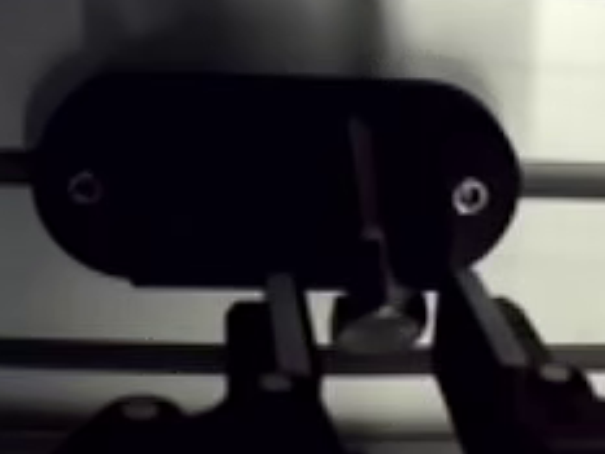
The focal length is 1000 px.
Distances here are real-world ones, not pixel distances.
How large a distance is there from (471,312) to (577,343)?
97 mm

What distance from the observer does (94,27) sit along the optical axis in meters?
0.198

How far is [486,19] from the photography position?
204 mm

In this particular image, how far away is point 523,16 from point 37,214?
11.1 centimetres

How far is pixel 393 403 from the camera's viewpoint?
0.251 meters

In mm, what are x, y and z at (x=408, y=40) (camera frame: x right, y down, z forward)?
(22, -39, 205)

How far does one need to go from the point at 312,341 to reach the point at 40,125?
89mm

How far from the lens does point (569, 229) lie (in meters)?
0.231

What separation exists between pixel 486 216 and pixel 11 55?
10.7 cm

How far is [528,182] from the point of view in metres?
0.228

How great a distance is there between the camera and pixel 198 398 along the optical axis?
9.65 inches

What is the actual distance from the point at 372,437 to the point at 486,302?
9.9 centimetres

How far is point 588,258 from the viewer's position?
23.5cm

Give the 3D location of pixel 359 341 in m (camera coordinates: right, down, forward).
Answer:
(0.010, 0.020, 0.179)

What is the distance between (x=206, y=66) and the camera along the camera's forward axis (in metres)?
0.204

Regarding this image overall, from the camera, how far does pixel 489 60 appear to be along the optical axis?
0.686ft

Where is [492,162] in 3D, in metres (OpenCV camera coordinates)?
(0.041, -0.014, 0.212)

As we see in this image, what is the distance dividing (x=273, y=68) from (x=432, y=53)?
34 millimetres
